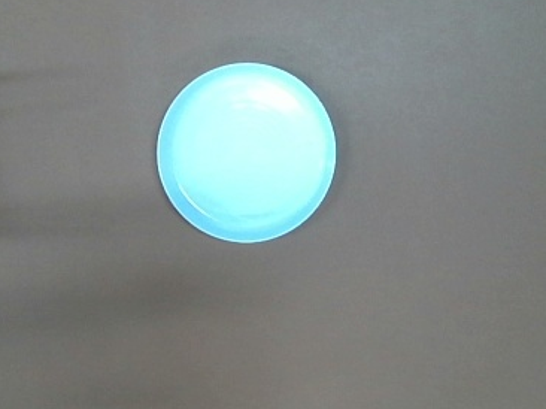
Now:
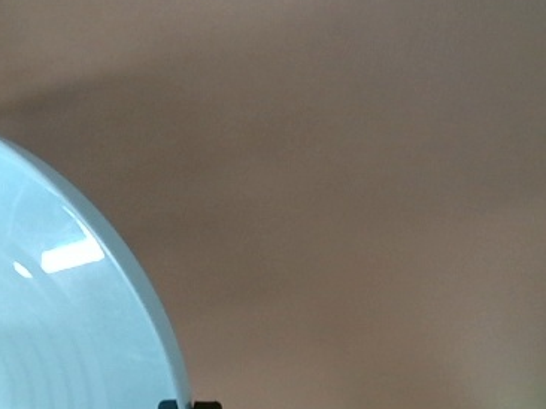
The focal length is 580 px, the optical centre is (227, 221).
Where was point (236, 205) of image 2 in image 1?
[125, 335]
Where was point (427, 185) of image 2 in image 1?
[261, 349]
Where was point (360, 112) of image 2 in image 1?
[221, 289]
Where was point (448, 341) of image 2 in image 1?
out of view
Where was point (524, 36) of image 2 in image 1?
[332, 263]
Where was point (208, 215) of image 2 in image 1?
[103, 338]
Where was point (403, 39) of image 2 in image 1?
[256, 248]
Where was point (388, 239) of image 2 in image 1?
[229, 384]
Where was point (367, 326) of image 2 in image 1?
out of view
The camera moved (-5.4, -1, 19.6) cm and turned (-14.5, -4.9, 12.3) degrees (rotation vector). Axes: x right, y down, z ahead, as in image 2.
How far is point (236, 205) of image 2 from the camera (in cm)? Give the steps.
Same point in image 1: (125, 335)
Lens distortion: small
Without the rotation = (125, 335) rotated by (14.5, 4.9, -12.3) degrees = (187, 201)
Shift in x = 187 - 236 = -49 px
Pixels from centre = 187 - 227 = -40 px
Depth = (focal length * move right - pixels from centre * move ahead) / shift = (580 * (-5.4) - (-40) * 19.6) / (-49) = (-3132 - (-784)) / (-49) = -2348 / (-49) = 47.9 cm
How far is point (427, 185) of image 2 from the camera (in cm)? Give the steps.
Same point in image 1: (261, 349)
Lens distortion: small
Without the rotation = (261, 349) rotated by (14.5, 4.9, -12.3) degrees = (320, 186)
Shift in x = 320 - 427 = -107 px
Pixels from centre = 320 - 227 = 93 px
Depth = (focal length * move right - pixels from centre * move ahead) / shift = (580 * (-5.4) - 93 * 19.6) / (-107) = (-3132 - 1822.8) / (-107) = -4954.8 / (-107) = 46.3 cm
